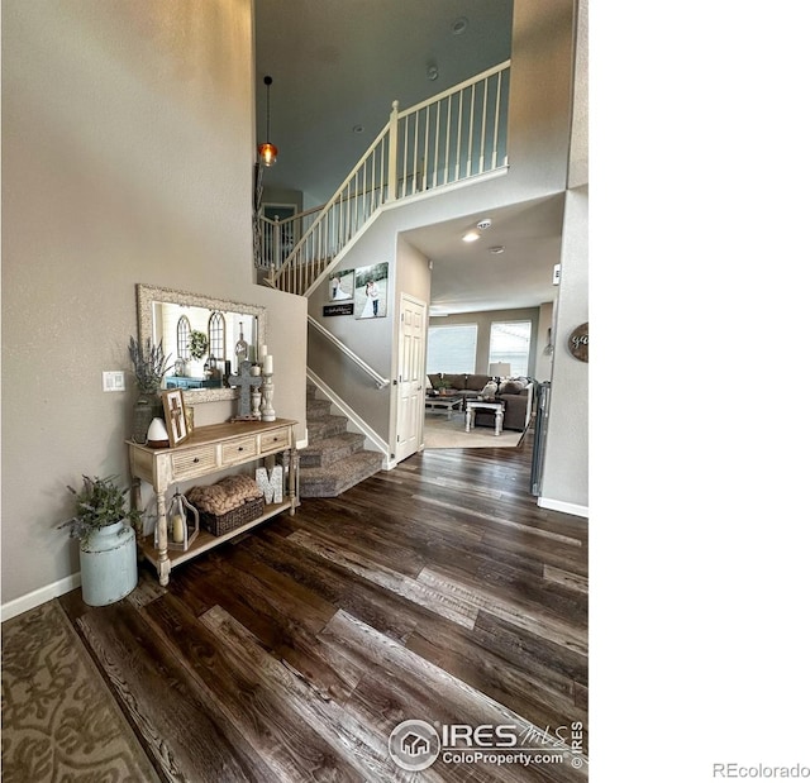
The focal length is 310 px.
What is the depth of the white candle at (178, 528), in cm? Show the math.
Endpoints: (178, 513), (179, 543)
Real span ≈ 17.5 cm
Span in pixels = √((179 − 178)² + (543 − 513)²) = 30 px
Depth = focal length × real span ÷ span in pixels = 310 × 17.5 ÷ 30 = 180.8 cm
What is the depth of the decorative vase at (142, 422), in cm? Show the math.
Endpoints: (147, 394), (137, 442)
Real span ≈ 26.8 cm
Span in pixels = √((147 − 137)² + (442 − 394)²) = 49 px
Depth = focal length × real span ÷ span in pixels = 310 × 26.8 ÷ 49 = 169.6 cm
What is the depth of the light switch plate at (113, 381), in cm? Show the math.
Endpoints: (102, 381), (125, 381)
Real span ≈ 12.6 cm
Span in pixels = 125 − 102 = 23 px
Depth = focal length × real span ÷ span in pixels = 310 × 12.6 ÷ 23 = 169.8 cm
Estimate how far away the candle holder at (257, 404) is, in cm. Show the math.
Endpoints: (256, 389), (256, 419)
Real span ≈ 23.3 cm
Span in pixels = 419 − 389 = 30 px
Depth = focal length × real span ÷ span in pixels = 310 × 23.3 ÷ 30 = 240.8 cm
